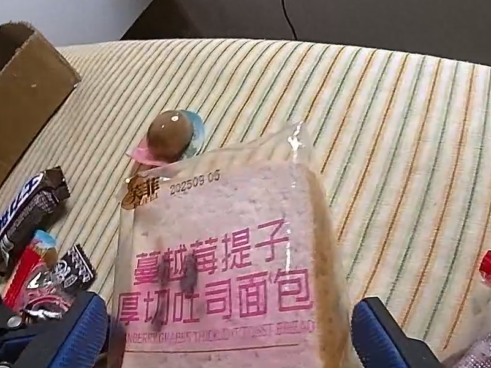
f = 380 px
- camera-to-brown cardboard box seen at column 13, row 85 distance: 25 cm
